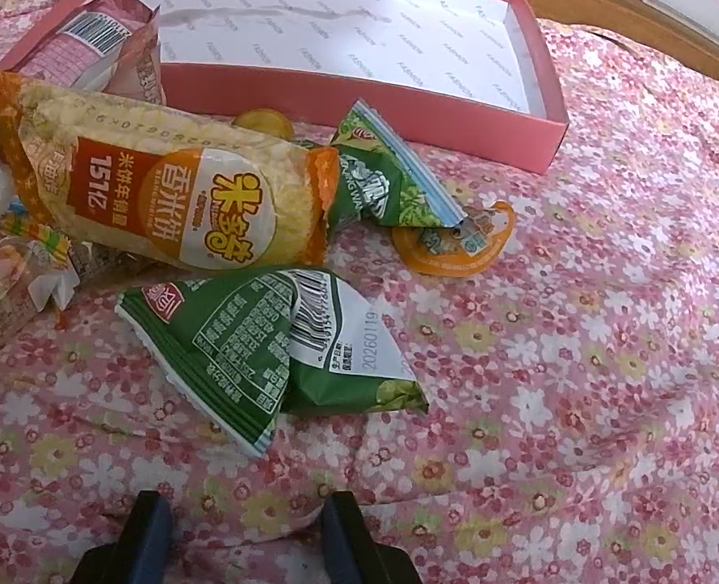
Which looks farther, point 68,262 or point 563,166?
point 563,166

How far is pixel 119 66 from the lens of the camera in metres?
0.135

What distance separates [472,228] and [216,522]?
12.1cm

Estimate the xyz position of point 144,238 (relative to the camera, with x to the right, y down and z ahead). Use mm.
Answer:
(-57, -16, 125)

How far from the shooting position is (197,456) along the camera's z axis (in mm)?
109

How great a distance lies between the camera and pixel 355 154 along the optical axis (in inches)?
6.36

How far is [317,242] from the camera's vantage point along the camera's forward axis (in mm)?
132

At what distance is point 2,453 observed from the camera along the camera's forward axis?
10.0 cm

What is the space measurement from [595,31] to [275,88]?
10.55 inches

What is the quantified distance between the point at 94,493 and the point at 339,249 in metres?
0.108

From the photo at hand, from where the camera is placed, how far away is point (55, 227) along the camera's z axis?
126mm

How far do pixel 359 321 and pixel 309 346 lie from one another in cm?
1.5

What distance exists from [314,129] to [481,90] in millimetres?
105

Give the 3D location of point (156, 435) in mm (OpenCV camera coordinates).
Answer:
(-50, 35, 111)

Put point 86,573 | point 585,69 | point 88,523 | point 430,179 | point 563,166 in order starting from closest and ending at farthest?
point 86,573 < point 88,523 < point 430,179 < point 563,166 < point 585,69

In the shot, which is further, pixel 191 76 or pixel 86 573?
pixel 191 76

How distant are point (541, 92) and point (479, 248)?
12.8 cm

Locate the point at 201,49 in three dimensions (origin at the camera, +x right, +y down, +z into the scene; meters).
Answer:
(-0.080, -0.141, 0.249)

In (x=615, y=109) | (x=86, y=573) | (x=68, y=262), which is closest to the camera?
(x=86, y=573)

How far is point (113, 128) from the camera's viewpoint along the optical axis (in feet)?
0.359

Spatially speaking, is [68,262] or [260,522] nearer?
[260,522]

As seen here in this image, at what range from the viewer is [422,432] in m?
0.129

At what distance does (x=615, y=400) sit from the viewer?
146 millimetres
